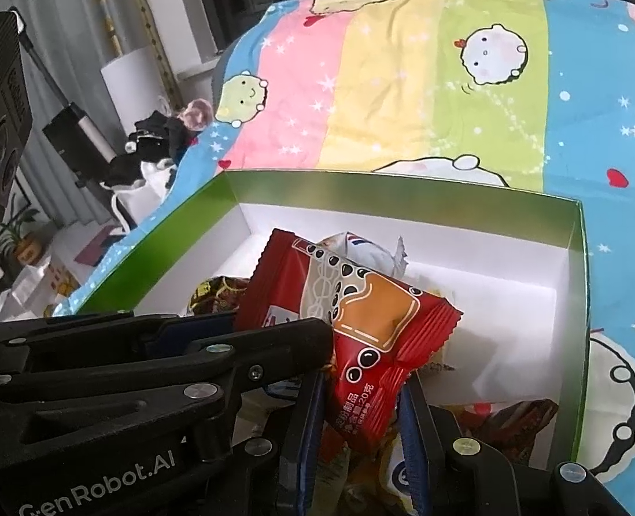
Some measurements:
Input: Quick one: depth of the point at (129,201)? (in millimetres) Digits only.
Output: 549
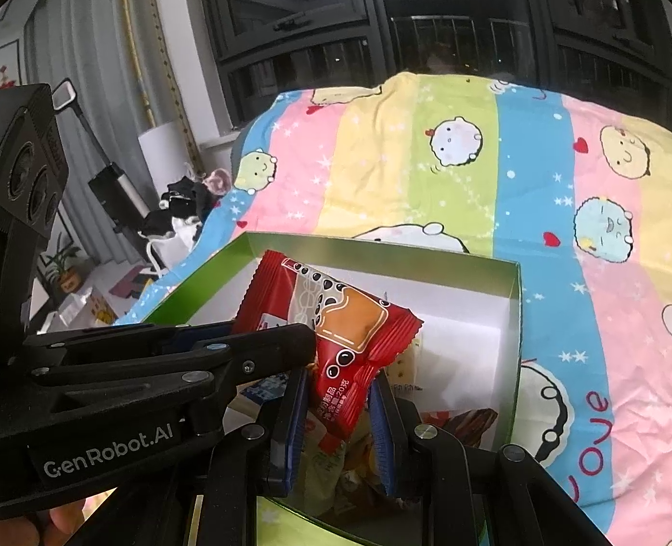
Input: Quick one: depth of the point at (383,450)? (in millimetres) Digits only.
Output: 72
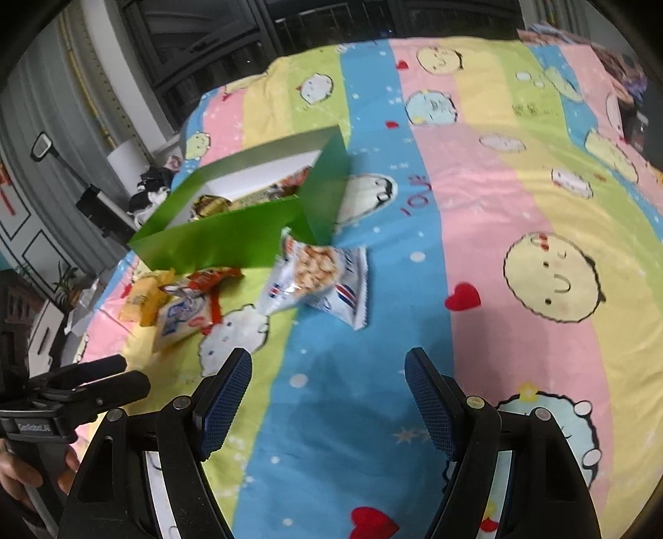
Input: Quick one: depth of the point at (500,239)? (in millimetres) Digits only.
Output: 188
